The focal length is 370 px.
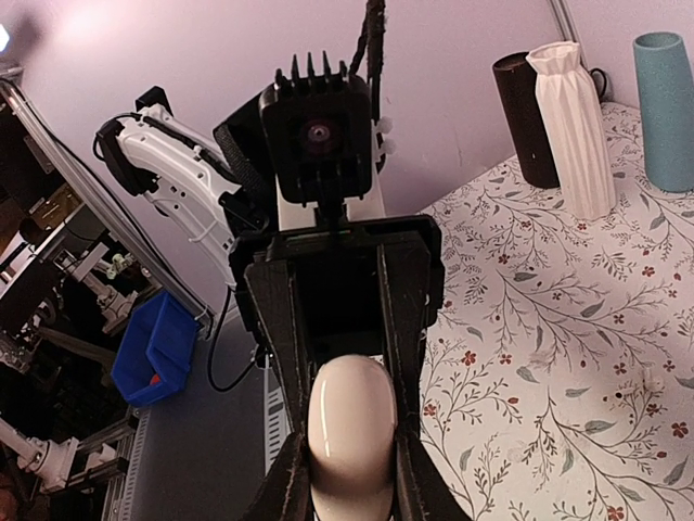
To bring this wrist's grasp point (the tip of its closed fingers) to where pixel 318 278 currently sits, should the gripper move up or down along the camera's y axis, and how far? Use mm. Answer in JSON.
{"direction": "up", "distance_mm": 43}

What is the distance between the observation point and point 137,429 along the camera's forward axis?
0.67 metres

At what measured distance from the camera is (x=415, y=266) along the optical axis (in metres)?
0.15

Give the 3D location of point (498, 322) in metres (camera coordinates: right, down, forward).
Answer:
(0.185, 0.079, 0.427)

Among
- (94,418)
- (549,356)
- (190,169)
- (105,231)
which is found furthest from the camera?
(94,418)

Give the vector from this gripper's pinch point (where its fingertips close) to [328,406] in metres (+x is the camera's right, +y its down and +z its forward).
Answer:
(-0.006, -0.016, -0.008)

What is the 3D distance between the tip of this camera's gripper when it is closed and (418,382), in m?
0.04

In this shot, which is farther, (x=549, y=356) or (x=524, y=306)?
(x=524, y=306)

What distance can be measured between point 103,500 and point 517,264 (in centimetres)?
90.0

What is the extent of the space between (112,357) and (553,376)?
1.63m

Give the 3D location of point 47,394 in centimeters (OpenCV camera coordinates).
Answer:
(-218.2, 98.4, 193.2)

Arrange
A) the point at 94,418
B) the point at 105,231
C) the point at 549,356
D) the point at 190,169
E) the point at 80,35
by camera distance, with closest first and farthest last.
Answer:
the point at 190,169, the point at 549,356, the point at 80,35, the point at 105,231, the point at 94,418

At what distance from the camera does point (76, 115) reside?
1.793ft

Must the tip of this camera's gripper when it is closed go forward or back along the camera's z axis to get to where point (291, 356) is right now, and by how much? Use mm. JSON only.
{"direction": "forward", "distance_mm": 35}

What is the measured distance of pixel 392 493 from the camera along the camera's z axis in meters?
0.08

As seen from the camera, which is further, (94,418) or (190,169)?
(94,418)

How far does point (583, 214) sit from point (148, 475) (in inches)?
33.51

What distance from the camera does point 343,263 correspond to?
0.16 m

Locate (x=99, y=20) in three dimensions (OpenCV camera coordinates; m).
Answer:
(-0.454, -0.433, 0.468)

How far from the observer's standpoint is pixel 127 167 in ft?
1.17

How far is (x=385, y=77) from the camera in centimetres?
62.9

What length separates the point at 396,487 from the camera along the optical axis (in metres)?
0.08

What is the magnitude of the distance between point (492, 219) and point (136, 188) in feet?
1.70

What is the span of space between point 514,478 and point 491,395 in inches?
3.89

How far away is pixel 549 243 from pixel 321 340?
1.359 ft

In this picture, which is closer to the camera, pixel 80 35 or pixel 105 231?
pixel 80 35

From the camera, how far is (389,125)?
26.65 inches
